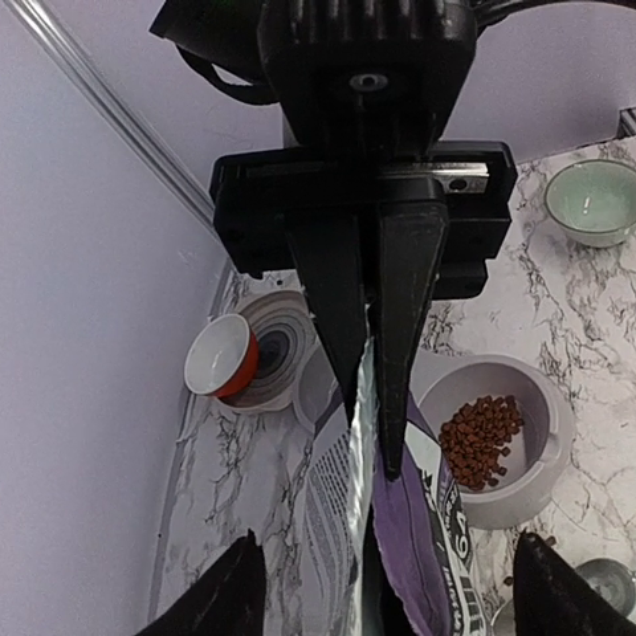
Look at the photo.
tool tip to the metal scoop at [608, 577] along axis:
11.1 cm
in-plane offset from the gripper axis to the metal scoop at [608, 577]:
Right by 17.3 cm and down by 20.4 cm
